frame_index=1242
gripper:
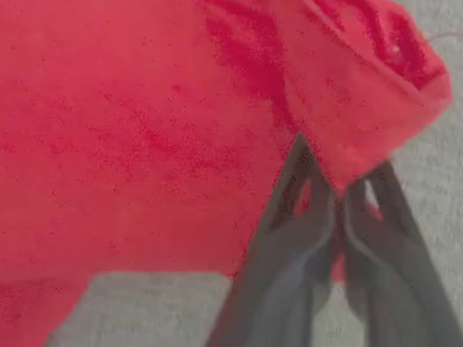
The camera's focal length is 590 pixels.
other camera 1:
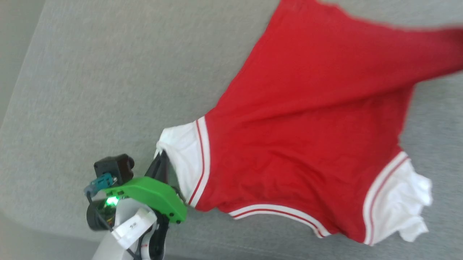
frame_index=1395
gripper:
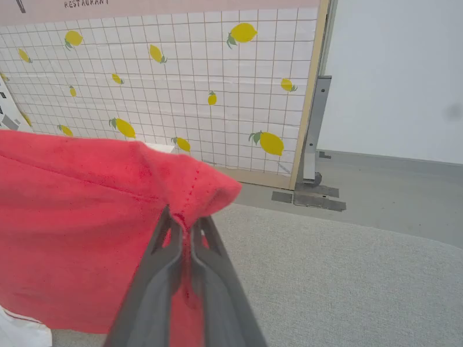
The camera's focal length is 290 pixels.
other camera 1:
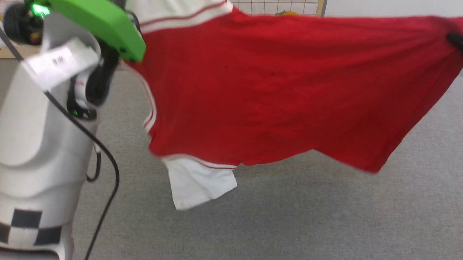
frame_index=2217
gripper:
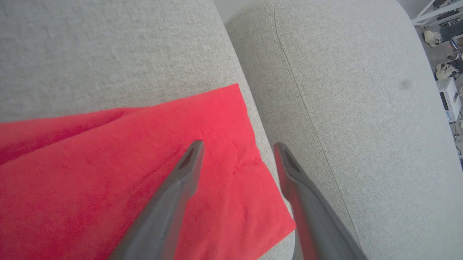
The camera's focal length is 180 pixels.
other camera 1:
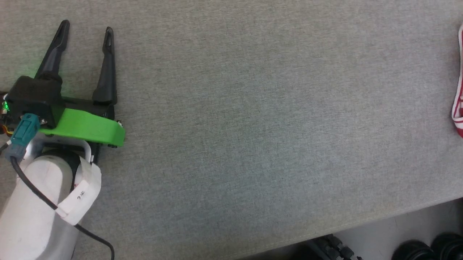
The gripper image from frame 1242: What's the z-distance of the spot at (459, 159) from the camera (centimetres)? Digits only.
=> 18.7
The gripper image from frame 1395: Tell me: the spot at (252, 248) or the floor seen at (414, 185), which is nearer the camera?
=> spot at (252, 248)
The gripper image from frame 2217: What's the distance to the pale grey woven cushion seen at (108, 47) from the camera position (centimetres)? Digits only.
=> 12.1
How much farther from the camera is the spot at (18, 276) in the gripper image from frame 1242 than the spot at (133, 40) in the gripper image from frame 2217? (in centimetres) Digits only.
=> 5.4
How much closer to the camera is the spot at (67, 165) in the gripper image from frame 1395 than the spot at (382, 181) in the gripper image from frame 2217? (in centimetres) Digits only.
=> 11.8
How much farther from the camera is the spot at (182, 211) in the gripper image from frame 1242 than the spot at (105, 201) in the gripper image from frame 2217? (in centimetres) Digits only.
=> 7.7
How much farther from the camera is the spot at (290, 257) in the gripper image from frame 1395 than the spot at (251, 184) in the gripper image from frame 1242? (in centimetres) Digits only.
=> 32.2
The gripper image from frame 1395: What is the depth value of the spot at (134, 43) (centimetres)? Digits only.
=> 91.1
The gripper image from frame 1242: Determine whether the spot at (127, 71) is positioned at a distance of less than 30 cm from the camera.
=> yes
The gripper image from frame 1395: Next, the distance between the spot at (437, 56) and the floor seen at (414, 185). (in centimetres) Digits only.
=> 42.2
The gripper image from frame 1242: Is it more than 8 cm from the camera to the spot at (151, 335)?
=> yes
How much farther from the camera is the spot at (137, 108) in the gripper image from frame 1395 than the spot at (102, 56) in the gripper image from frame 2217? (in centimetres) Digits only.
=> 95.2
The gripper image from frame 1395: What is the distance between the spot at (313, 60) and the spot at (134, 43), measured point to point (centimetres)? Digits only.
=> 54.9
